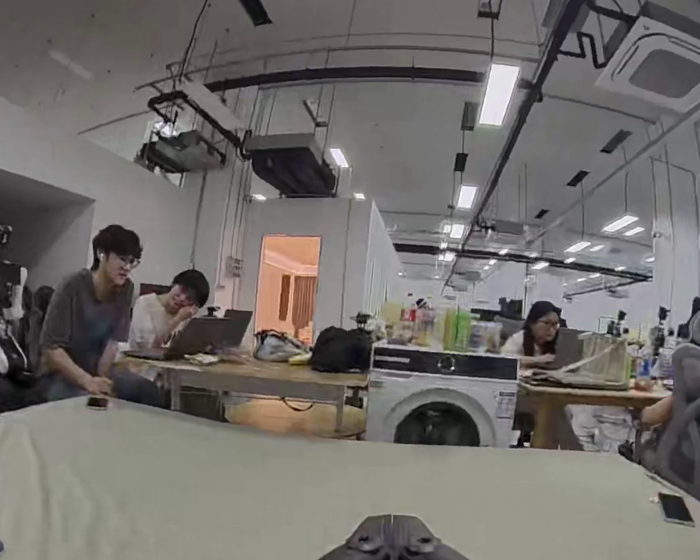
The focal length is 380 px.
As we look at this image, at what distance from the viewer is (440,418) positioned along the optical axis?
139.1 cm

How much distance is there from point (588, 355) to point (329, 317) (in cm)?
535.4

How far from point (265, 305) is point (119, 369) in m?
5.21

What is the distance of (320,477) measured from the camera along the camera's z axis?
2.570ft

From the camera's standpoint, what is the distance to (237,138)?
19.179ft

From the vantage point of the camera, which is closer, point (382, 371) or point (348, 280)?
point (382, 371)

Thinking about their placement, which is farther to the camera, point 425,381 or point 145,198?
point 145,198

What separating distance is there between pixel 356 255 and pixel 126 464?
19.723ft

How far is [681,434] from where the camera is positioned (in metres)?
0.89

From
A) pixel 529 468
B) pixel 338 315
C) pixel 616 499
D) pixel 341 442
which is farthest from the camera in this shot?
pixel 338 315

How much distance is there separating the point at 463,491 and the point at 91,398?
1304 millimetres

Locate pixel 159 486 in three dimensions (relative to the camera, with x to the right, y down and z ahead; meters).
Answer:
(-0.403, 0.395, 0.629)

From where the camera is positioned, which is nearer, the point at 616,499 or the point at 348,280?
the point at 616,499

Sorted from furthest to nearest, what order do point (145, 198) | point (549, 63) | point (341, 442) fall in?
point (145, 198), point (549, 63), point (341, 442)

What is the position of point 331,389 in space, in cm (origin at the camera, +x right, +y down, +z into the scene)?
(-7.5, 40.6, 137.0)

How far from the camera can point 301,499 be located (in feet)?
2.16

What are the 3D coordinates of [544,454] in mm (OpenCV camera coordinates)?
(612, 530, 985)

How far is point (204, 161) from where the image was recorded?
597.4cm

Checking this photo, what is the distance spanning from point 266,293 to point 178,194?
2.39 meters

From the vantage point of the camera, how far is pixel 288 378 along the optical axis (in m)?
1.27

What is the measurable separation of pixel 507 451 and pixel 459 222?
24.725 feet

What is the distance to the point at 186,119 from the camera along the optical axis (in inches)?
212.59

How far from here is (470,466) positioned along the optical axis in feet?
2.94
